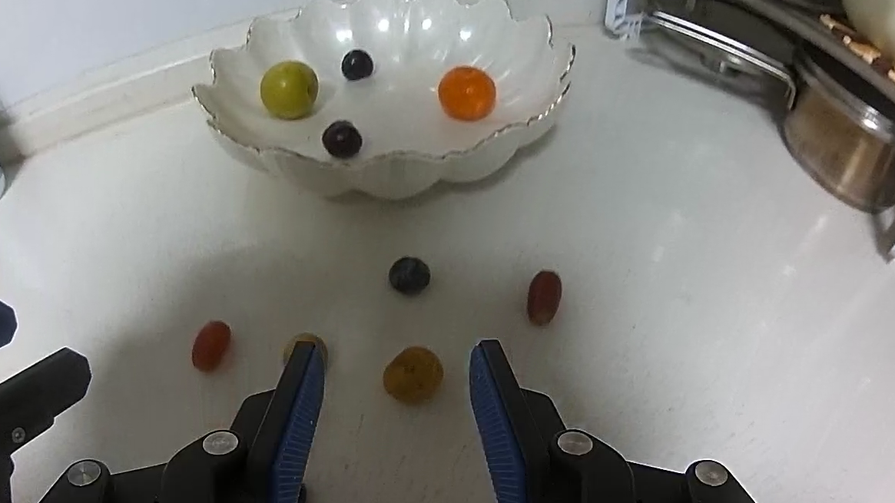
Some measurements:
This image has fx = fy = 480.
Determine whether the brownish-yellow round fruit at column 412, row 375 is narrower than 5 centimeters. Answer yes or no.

yes

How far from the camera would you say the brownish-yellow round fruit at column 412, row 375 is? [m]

0.206 meters

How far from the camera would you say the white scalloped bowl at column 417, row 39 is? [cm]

43.1 centimeters

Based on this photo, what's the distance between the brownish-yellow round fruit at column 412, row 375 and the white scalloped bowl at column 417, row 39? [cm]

33.4 centimeters

